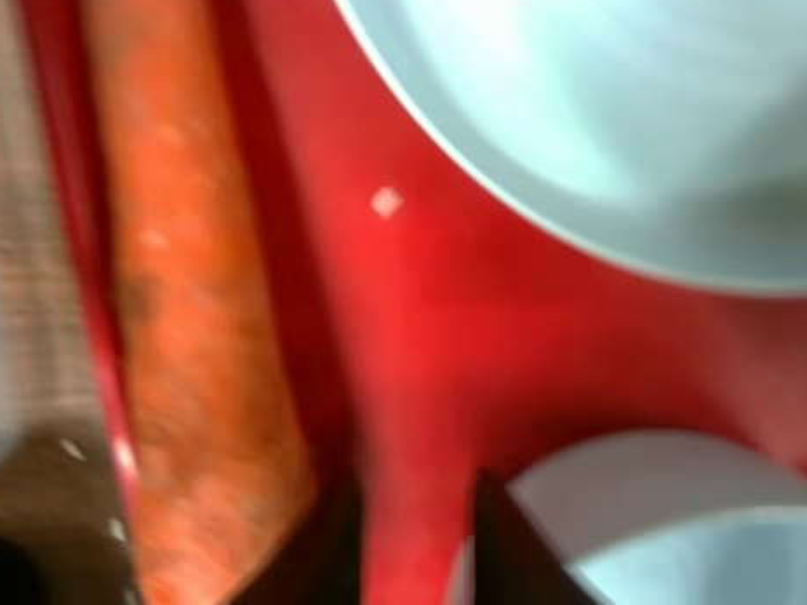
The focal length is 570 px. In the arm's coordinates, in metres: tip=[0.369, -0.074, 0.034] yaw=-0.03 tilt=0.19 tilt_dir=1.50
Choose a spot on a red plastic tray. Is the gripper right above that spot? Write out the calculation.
Red plastic tray: at (493, 350)
Going straight down, the gripper lands at: (416, 389)
Gap right in the image ≈ 0.018 m
Gap up in the image ≈ 0.011 m
Image right, in the arm's axes = (cos(yaw), sin(yaw)) = (cos(-0.03), sin(-0.03)) = (1.000, -0.030)
Image up, in the arm's axes = (-sin(yaw), cos(yaw)) = (0.030, 1.000)
Move = gap right · image right + gap up · image up = 0.018 · (1.000, -0.030) + 0.011 · (0.030, 1.000) = (0.018, 0.010) m
New position = tip + move = (0.369, -0.074) + (0.018, 0.010) = (0.387, -0.064) m
Length of the move = √(0.018² + 0.010²) = 0.021 m
Lined up (within 0.02 m)? 0.021 ≥ 0.02, so no
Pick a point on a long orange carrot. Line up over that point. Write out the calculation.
Long orange carrot: at (225, 475)
Going straight down, the gripper lands at: (416, 389)
Gap right in the image ≈ -0.035 m
Gap up in the image ≈ -0.001 m
Image right, in the arm's axes = (cos(yaw), sin(yaw)) = (cos(-0.03), sin(-0.03)) = (1.000, -0.030)
Image up, in the arm's axes = (-sin(yaw), cos(yaw)) = (0.030, 1.000)
Move = gap right · image right + gap up · image up = -0.035 · (1.000, -0.030) + (-0.001) · (0.030, 1.000) = (-0.035, 0.000) m
New position = tip + move = (0.369, -0.074) + (-0.035, 0.000) = (0.334, -0.074) m
Length of the move = √((-0.035)² + 0.000²) = 0.035 m
Lined up to begin with (within 0.02 m)? 0.035 ≥ 0.02, so no
